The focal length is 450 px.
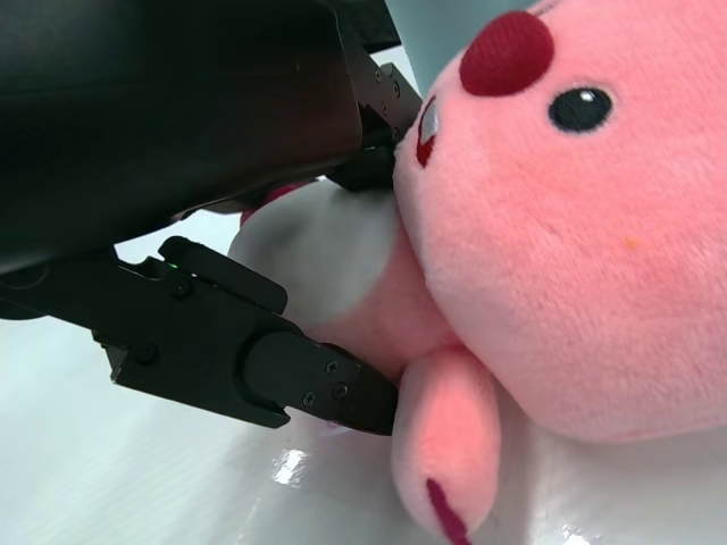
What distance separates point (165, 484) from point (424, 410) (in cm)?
11.3

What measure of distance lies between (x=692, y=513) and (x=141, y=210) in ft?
0.42

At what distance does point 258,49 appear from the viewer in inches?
2.76

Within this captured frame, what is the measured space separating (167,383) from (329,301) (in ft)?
0.13

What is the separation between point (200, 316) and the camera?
0.09 m

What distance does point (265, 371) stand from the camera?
0.09 m

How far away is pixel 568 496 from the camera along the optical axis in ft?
0.36

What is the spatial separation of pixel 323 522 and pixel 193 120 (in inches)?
4.68

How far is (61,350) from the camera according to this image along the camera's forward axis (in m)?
0.25

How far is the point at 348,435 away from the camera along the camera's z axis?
0.15 metres

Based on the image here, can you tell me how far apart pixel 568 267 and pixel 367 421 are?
0.06 meters

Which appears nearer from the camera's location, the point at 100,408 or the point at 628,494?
the point at 628,494

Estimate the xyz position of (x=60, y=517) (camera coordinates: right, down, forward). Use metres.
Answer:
(-0.116, 0.092, 0.168)

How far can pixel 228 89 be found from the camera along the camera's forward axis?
6.6 centimetres

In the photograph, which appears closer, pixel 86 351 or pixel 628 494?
pixel 628 494

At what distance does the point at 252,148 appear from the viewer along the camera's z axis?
7.0cm

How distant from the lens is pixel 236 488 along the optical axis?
5.90 inches

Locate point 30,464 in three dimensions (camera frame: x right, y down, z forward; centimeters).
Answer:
(-14.8, 8.4, 19.5)

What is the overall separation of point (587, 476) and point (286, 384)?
0.08 m

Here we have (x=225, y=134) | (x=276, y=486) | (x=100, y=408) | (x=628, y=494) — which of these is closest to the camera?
(x=225, y=134)

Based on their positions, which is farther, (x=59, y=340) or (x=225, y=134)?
(x=59, y=340)

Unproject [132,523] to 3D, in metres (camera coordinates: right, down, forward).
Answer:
(-0.082, 0.087, 0.153)

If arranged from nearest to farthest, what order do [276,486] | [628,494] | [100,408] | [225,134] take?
[225,134] < [628,494] < [276,486] < [100,408]
